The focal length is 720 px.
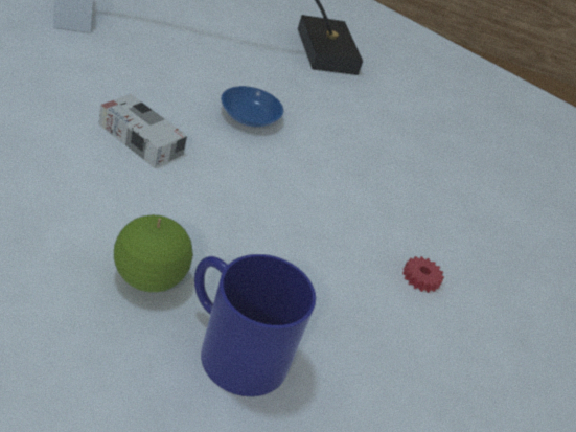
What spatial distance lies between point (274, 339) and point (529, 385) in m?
0.31

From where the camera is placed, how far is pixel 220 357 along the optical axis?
62.2 centimetres

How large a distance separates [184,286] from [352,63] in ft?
1.78

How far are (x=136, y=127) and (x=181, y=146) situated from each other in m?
0.06

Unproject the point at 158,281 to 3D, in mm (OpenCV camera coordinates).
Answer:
(-121, 62, 669)

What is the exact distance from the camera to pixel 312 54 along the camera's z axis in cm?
111.7

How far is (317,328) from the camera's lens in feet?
2.37

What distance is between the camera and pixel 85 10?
3.315ft

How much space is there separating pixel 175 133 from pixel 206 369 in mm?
321

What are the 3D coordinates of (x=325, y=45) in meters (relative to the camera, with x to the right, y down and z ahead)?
(0.058, -0.264, 1.123)

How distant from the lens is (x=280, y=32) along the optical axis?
1.18 m

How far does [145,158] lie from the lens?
0.85 m

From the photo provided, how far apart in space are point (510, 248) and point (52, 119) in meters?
0.58

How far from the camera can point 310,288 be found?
2.048 ft

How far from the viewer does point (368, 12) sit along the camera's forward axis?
1329 millimetres

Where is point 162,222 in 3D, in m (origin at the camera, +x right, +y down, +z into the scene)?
(-0.119, 0.006, 0.681)

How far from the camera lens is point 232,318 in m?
0.59

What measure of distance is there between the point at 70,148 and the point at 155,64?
9.22 inches
